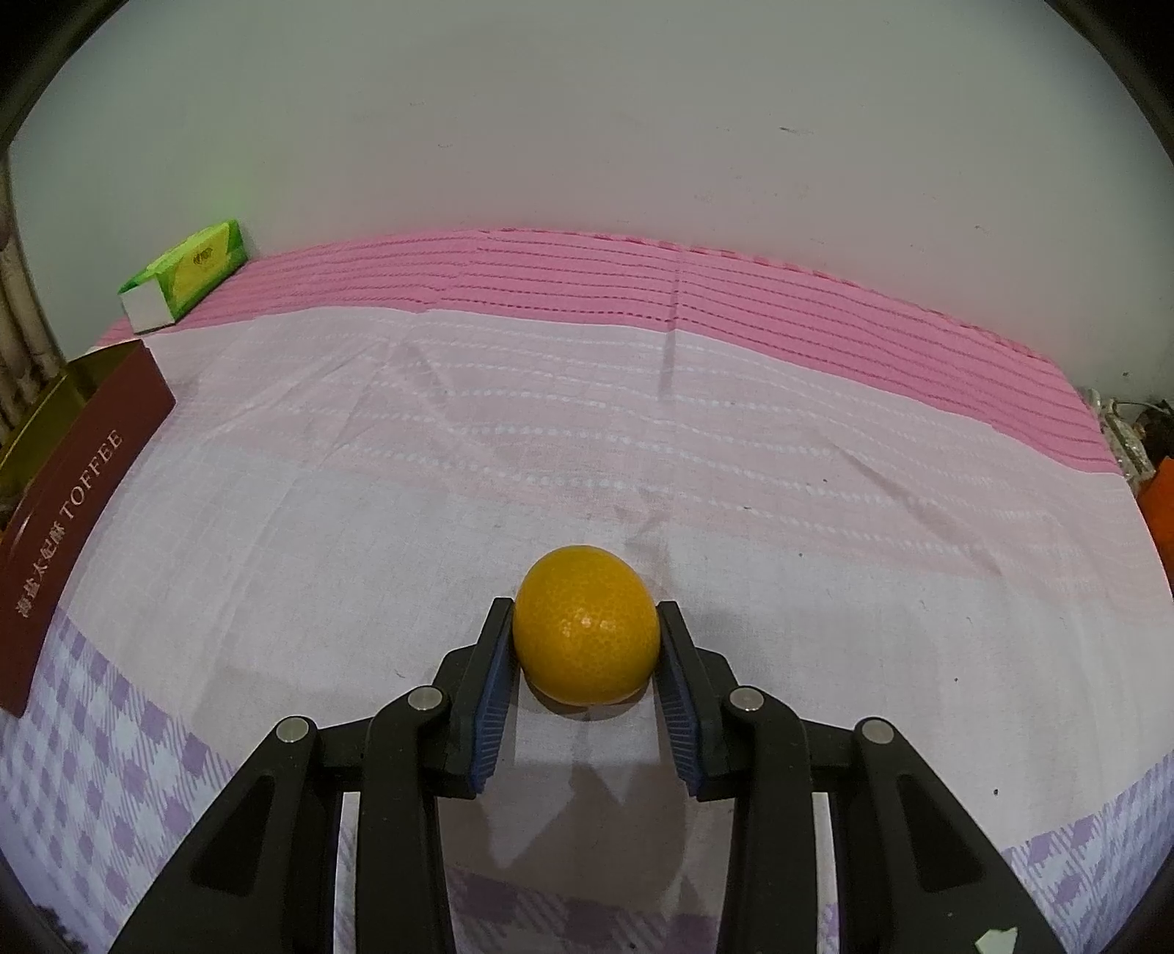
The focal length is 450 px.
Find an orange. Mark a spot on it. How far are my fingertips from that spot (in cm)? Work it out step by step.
Where the fingertips would meet: pixel (587, 622), depth ≈ 12.9 cm
Orange: pixel (585, 614), depth ≈ 9.7 cm
Ahead = object depth - fingertip depth = 9.7 - 12.9 = -3.2 cm
Right of the fingertips ≈ -0.1 cm
Down from the fingertips ≈ -1.1 cm
Straight-line distance = √(ahead² + right² + down²) = √((-3.2)² + (-0.1)² + (-1.1)²) = 3.4 cm
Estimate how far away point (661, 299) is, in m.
0.255
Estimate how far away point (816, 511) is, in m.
0.154
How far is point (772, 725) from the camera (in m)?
0.068
